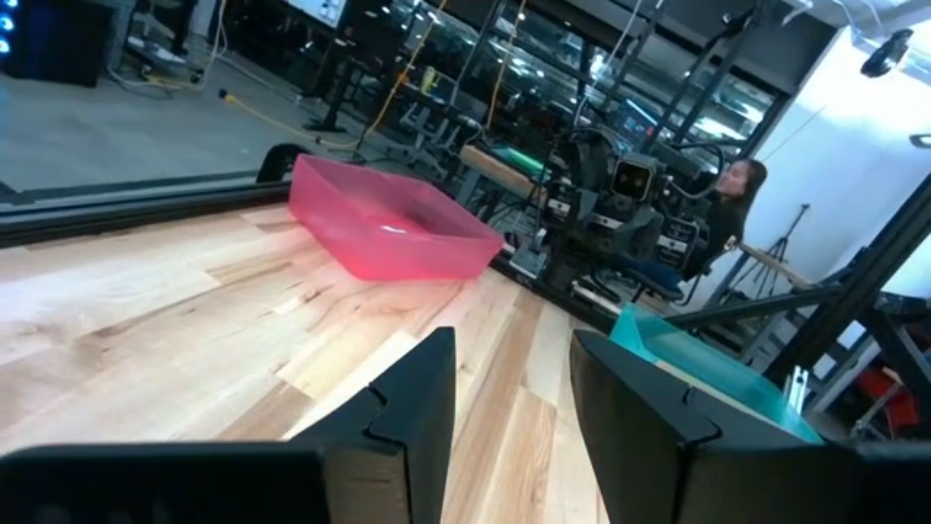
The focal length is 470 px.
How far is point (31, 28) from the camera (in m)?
2.300
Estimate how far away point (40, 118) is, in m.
2.140
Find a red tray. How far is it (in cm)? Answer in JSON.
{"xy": [402, 246], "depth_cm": 51.9}
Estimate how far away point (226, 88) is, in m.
3.986
